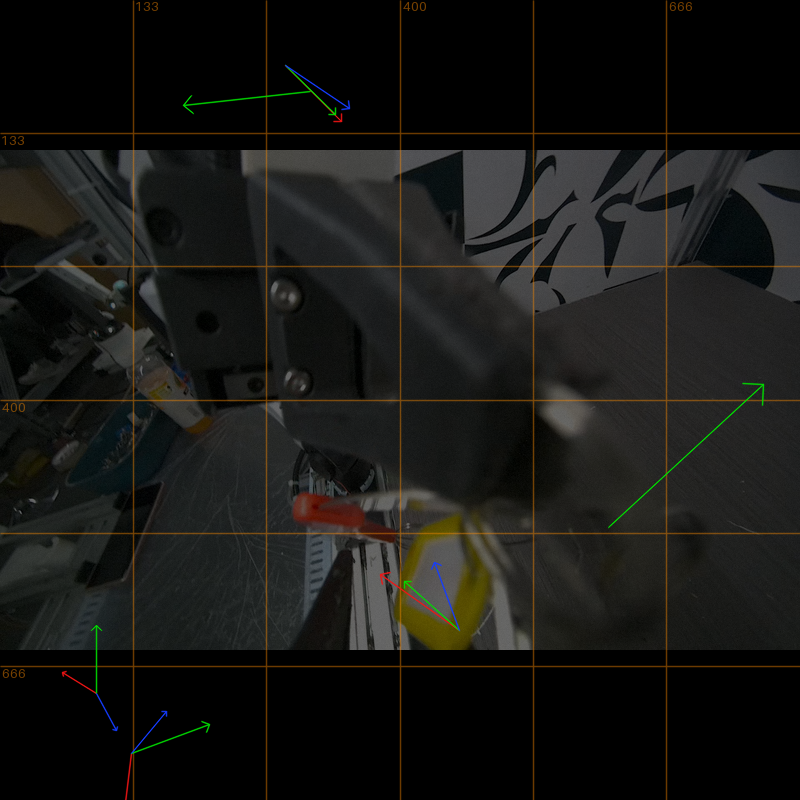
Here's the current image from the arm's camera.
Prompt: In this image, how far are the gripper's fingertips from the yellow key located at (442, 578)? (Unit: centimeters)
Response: 2.5

